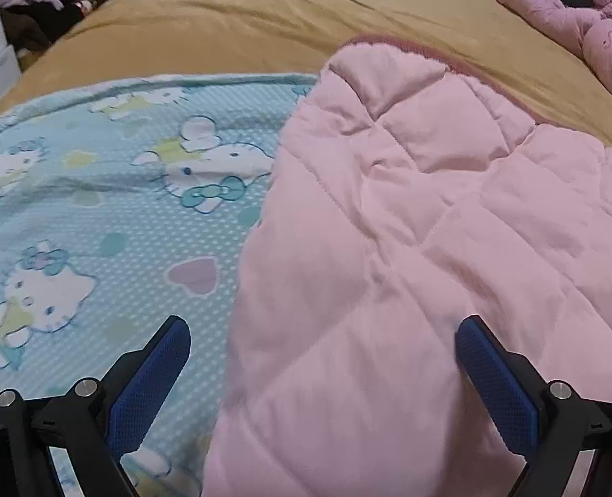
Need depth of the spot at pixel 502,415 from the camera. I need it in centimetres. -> 6.6 centimetres
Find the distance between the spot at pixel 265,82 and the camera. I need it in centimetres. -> 32.9 centimetres
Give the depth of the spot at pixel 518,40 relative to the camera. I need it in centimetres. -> 63.9 centimetres
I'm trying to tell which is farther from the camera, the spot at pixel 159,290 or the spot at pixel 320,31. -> the spot at pixel 320,31
